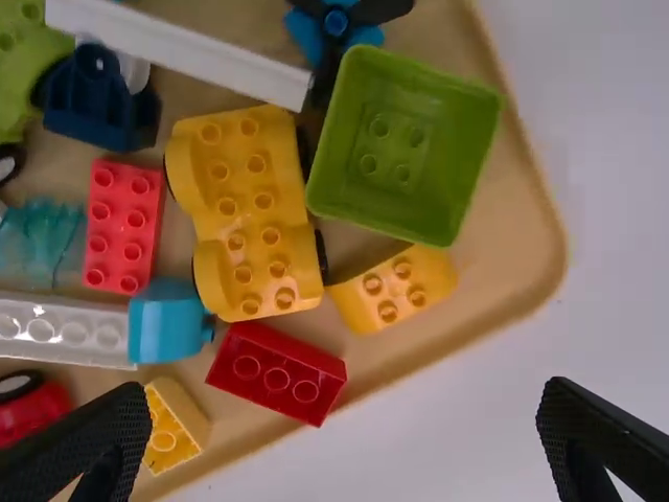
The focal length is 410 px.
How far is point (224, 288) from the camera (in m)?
0.19
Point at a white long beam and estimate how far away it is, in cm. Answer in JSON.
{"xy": [184, 50], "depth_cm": 14.7}
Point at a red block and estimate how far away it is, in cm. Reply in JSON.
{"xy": [277, 374], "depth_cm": 20.7}
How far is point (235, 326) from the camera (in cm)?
20.2
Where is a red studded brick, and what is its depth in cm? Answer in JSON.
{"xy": [122, 226], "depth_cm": 19.4}
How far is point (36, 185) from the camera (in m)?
0.20
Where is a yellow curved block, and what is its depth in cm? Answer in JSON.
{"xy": [395, 287], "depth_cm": 20.0}
